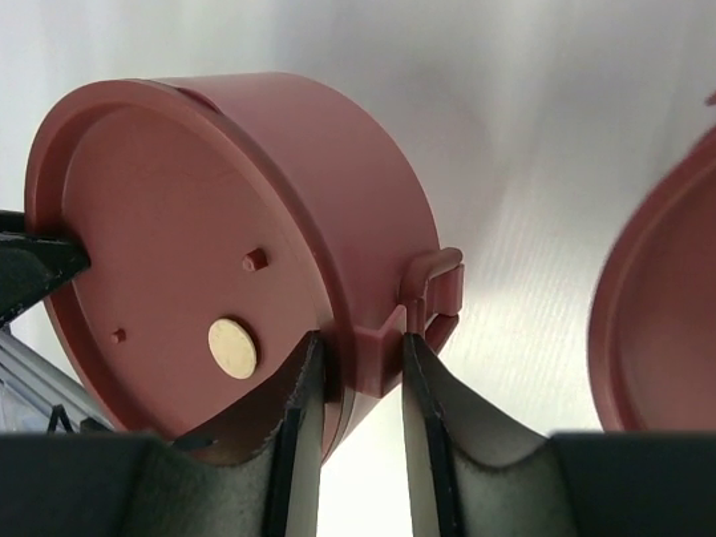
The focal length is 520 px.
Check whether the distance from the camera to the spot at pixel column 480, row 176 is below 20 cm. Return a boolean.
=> false
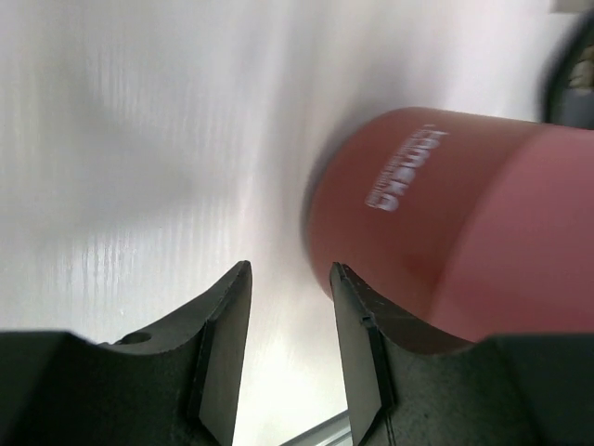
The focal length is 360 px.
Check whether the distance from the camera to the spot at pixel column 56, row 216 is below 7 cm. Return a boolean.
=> false
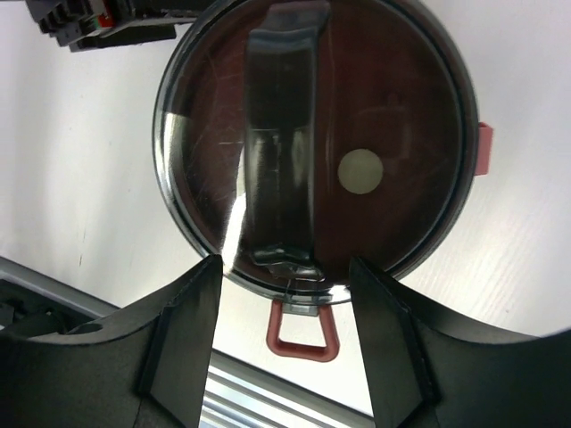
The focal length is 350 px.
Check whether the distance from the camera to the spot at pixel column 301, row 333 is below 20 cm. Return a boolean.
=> false
